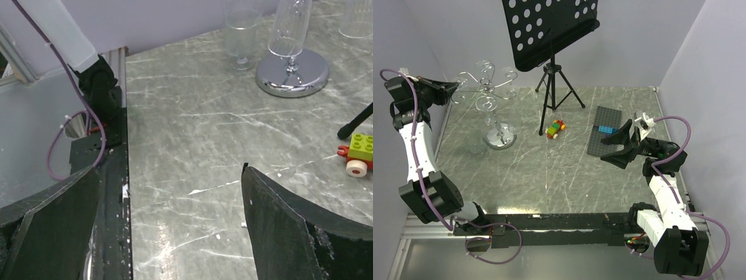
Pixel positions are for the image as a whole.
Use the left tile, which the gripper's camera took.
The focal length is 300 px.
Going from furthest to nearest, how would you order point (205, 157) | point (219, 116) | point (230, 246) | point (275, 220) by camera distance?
point (219, 116) > point (205, 157) > point (230, 246) > point (275, 220)

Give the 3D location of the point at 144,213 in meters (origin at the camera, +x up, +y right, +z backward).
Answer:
(-0.122, -0.069, -0.491)

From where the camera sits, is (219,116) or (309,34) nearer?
(219,116)

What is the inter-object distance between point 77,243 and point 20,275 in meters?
0.040

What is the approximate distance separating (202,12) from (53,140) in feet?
1.735

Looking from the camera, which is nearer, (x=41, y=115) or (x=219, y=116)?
(x=219, y=116)

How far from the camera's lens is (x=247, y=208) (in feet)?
0.453

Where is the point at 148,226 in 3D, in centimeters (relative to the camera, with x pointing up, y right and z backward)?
(-13.9, -6.1, -47.3)

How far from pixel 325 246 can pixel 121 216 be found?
465mm

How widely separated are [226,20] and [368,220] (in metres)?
0.440

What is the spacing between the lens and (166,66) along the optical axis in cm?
76.5

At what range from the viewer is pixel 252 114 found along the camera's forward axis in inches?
23.09

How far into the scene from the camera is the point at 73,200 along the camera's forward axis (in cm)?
11.2

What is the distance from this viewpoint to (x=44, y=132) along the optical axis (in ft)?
2.261

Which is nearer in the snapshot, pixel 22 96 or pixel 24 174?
pixel 24 174

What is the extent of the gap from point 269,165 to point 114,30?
1.975 ft

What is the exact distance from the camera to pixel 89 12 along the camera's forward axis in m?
0.789

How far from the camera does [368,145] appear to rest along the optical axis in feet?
1.407

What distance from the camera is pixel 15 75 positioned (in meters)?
0.901

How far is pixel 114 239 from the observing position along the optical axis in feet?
1.539

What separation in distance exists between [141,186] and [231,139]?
18.6 cm

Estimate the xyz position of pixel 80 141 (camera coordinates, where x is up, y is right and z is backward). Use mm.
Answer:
(-3, -231, -636)

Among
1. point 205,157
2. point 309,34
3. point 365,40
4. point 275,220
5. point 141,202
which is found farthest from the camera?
point 309,34
